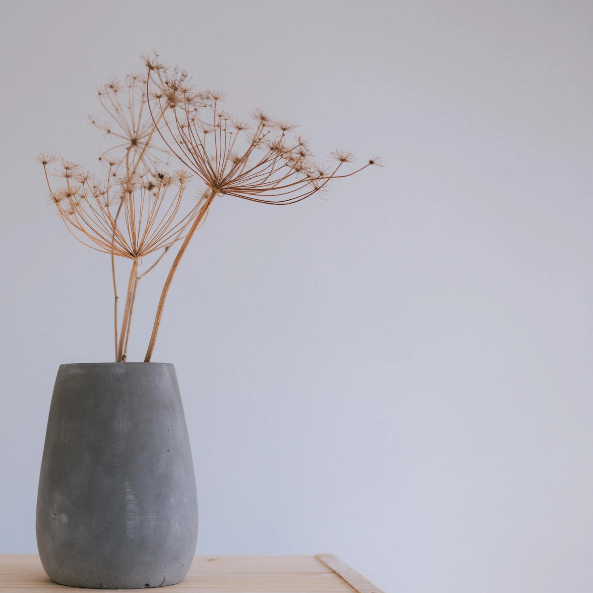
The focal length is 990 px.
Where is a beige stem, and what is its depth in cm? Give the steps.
Position in the image: (172, 275)
Endpoints: (144, 360), (211, 190)
Size in pixels = √((211 - 144)² + (360 - 190)²) = 183 px
True size ≈ 14.1 cm
Distance from the camera = focal length · true size / size in pixels = 990 · 14.1 / 183 = 76.3 cm
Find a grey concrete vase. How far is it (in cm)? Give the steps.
Position in the image: (116, 478)
Endpoints: (116, 364), (116, 588)
Size in pixels = 588 - 364 = 224 px
True size ≈ 16.7 cm
Distance from the camera = focal length · true size / size in pixels = 990 · 16.7 / 224 = 73.8 cm
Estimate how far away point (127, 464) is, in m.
0.732
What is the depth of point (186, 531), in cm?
75.0
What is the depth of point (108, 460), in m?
0.732
